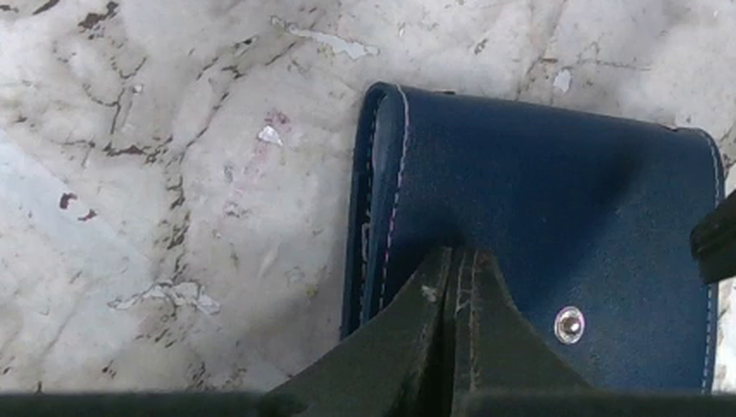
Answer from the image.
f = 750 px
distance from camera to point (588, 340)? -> 17.4 centimeters
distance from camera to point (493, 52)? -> 17.2 centimeters
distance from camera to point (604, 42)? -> 18.9 centimeters
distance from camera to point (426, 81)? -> 16.4 centimeters
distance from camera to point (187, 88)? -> 14.0 centimeters
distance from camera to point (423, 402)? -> 7.5 centimeters
